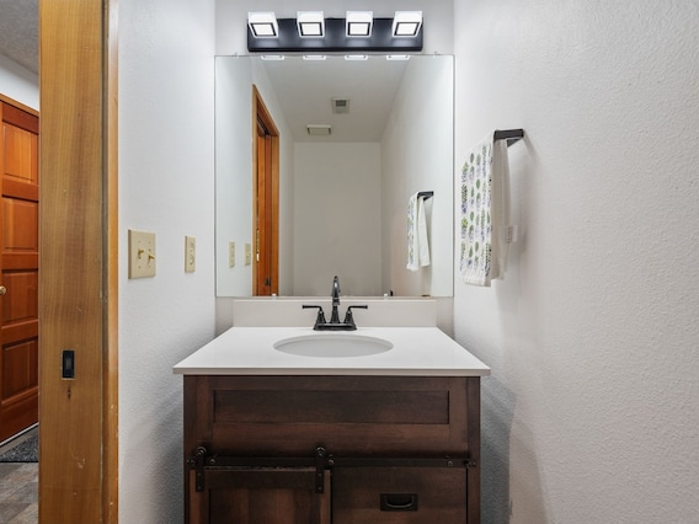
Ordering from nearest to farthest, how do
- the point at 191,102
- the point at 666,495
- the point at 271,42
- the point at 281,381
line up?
the point at 666,495, the point at 281,381, the point at 191,102, the point at 271,42

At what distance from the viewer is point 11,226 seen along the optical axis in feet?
7.61

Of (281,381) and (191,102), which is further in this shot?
(191,102)

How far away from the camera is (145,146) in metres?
1.04

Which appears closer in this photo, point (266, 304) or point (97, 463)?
point (97, 463)

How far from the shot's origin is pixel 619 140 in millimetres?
705

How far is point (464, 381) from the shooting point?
1.05 meters

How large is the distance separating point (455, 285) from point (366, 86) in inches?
36.3

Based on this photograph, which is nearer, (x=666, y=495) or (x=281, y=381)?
(x=666, y=495)

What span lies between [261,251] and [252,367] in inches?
30.1

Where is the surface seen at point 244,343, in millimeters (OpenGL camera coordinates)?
(-352, -272, -1302)

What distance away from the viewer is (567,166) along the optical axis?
2.84 feet

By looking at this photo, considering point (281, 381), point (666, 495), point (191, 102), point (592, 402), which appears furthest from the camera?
point (191, 102)

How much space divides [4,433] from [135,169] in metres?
2.38

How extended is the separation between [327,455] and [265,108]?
138 cm

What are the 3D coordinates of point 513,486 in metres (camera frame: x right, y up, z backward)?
(0.46, -0.63, -1.13)

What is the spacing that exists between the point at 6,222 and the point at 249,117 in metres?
1.77

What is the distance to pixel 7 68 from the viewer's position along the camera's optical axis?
2293 mm

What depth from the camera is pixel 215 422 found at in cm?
103

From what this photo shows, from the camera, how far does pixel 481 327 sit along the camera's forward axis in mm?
1355

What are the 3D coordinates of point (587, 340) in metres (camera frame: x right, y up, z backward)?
(0.47, -0.15, -0.79)

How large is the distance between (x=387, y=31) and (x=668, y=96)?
1.31 m

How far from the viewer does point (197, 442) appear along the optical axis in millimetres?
1027
